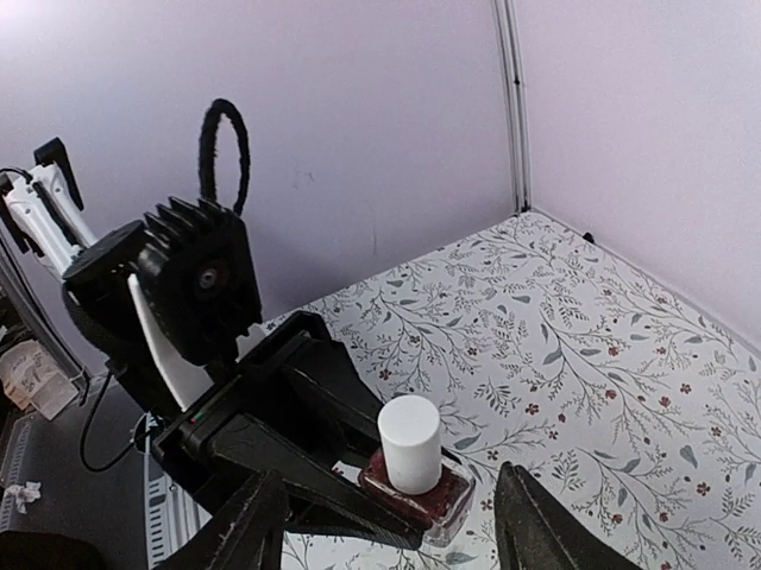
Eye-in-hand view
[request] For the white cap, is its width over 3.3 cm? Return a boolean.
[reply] False
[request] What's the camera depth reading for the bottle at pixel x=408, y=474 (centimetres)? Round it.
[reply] About 10 cm.
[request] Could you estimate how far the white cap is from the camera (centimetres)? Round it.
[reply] It's roughly 9 cm from the lens.
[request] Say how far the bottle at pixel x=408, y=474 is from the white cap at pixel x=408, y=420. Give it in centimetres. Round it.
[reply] I'd say 2 cm.
